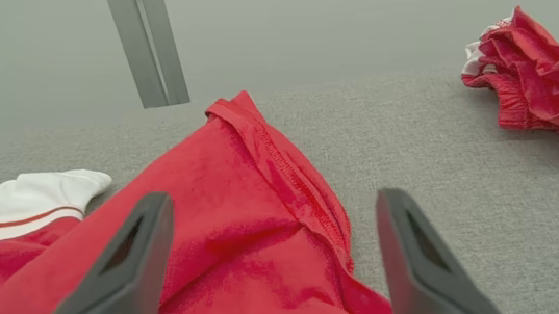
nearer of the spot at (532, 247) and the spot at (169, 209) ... spot at (169, 209)
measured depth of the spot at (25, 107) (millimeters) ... 795
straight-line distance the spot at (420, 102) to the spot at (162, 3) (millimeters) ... 452
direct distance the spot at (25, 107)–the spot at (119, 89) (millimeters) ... 158
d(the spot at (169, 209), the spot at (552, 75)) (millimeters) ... 262
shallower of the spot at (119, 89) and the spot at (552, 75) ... spot at (552, 75)
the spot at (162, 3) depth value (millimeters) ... 718
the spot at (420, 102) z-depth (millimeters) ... 404
